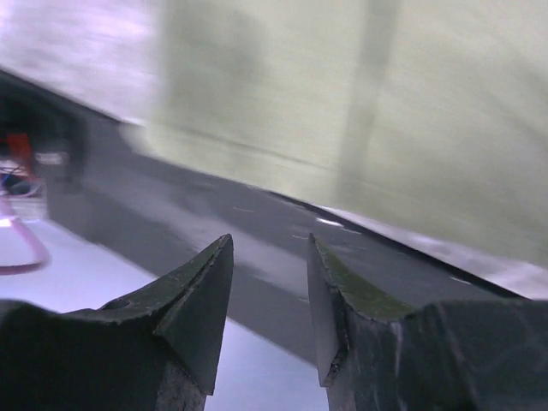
Which object lies further away from the lens, the point at column 90, row 203 or the point at column 407, row 185?
the point at column 90, row 203

Which object lies further away from the lens, the point at column 161, row 168 or the point at column 70, row 206?
the point at column 70, row 206

Which object lies further away from the lens, the point at column 108, row 193 or the point at column 405, row 58?
the point at column 108, row 193

how far is the point at column 16, row 122 from the point at column 90, row 203 in real life
Give it in centimeters.
about 9.3 cm

Let me check the distance from the point at column 70, row 206 to the point at column 161, row 168. Give it in centimeters.
about 12.2 cm

